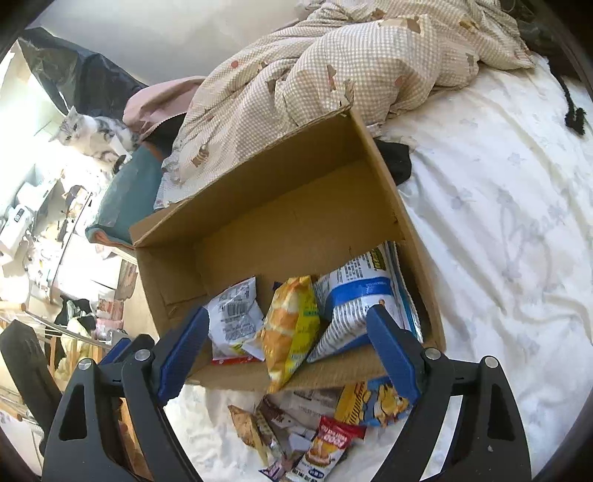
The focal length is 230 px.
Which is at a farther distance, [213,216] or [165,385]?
[213,216]

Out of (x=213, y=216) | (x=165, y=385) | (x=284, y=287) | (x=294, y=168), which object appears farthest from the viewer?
(x=213, y=216)

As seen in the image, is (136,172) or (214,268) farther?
(136,172)

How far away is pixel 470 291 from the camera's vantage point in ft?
0.540

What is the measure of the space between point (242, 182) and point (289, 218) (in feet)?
0.259

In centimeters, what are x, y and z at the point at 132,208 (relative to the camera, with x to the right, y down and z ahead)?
(-44.6, -11.0, 54.2)

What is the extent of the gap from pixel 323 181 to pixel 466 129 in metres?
0.236

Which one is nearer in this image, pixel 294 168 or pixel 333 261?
pixel 294 168

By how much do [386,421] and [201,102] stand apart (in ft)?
2.458

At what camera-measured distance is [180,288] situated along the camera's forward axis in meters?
0.283

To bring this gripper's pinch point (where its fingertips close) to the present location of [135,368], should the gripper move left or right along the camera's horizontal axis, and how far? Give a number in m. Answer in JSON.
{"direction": "left", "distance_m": 0.055}

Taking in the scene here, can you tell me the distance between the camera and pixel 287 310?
0.171 m

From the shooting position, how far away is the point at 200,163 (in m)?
0.564

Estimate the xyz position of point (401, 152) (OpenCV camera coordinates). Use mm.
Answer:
(153, -127, 261)

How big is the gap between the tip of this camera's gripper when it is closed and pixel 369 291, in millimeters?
74

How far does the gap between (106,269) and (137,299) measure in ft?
2.803

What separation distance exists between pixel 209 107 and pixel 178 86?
1.518 feet

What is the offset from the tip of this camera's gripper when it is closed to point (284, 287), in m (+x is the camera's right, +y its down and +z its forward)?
(-0.004, -0.003, 0.052)

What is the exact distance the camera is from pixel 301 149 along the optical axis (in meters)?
0.173

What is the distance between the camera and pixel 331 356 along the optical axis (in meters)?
0.190

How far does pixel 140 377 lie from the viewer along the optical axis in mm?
56

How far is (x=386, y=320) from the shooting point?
3.66 inches

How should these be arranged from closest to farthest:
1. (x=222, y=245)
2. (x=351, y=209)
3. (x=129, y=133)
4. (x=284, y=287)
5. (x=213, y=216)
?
(x=284, y=287), (x=351, y=209), (x=213, y=216), (x=222, y=245), (x=129, y=133)

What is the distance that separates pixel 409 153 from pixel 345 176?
11.8 centimetres

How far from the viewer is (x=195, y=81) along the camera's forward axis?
77.4 centimetres

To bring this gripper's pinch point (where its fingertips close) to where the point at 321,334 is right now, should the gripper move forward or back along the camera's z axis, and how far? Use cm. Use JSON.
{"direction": "forward", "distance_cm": 6.0}

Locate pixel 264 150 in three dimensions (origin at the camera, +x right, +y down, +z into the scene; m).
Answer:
(-0.017, -0.070, 0.157)
